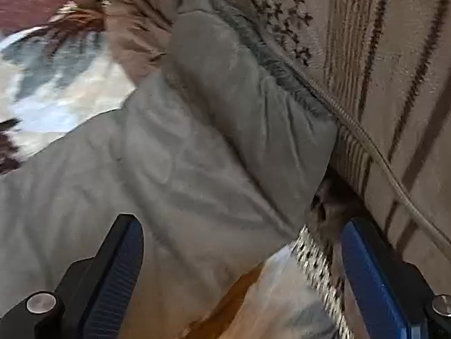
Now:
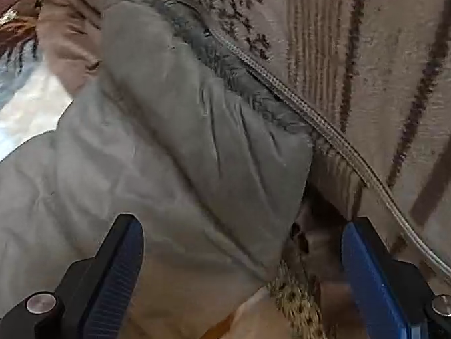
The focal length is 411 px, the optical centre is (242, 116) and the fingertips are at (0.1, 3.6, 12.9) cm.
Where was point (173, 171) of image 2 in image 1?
[224, 147]
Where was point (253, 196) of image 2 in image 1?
[291, 166]
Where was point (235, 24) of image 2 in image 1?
[286, 37]
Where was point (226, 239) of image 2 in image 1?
[264, 201]
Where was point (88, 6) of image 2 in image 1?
[151, 6]
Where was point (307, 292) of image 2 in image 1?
[321, 252]
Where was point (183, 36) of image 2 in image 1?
[245, 43]
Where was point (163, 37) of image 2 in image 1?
[231, 42]
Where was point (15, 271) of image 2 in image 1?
[83, 222]
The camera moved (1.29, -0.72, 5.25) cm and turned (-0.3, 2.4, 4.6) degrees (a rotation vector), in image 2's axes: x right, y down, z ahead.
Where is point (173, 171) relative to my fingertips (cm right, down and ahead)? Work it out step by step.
Match in image 1: (224, 147)
Lens distortion: small
Without the rotation = (224, 147) rotated by (0.3, -2.4, -4.6) degrees = (209, 147)
Shift in x = 209 - 173 = 36 px
Pixels from centre = 209 - 242 = -33 px
Depth = (focal length * move right - pixels from centre * move ahead) / shift = (411 * 1.29 - (-33) * 5.25) / 36 = (530.19 - (-173.25)) / 36 = 703.44 / 36 = 19.5 cm
Right of the camera = (x - centre x) * depth / focal length = (173 - 242) * 19.5 / 411 = -3.3 cm
Down from the camera = (y - centre y) * depth / focal length = (171 - 116) * 19.5 / 411 = 2.6 cm
Offset = (right, down, depth) - fingertips = (-3.3, 2.6, 19.5) - (0.1, 3.6, 12.9) = (-3.4, -1.0, 6.6) cm
Would closing now pinch that exact spot? no
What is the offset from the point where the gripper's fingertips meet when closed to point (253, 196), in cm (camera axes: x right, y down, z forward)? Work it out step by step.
Match in image 1: (291, 166)
Lens distortion: small
Without the rotation = (291, 166) rotated by (0.3, -2.4, -4.6) degrees = (277, 160)
Shift in y = 160 - 196 = -36 px
Pixels from centre = 160 - 116 = 44 px
Depth = (focal length * move down - pixels from centre * move ahead) / shift = (411 * (-0.72) - 44 * 5.25) / (-36) = (-295.92 - 231) / (-36) = -526.92 / (-36) = 14.6 cm
Right of the camera = (x - centre x) * depth / focal length = (253 - 242) * 14.6 / 411 = 0.4 cm
Down from the camera = (y - centre y) * depth / focal length = (196 - 116) * 14.6 / 411 = 2.8 cm
Offset = (right, down, depth) - fingertips = (0.4, 2.8, 14.6) - (0.1, 3.6, 12.9) = (0.3, -0.8, 1.7) cm
Would closing now pinch that exact spot? no
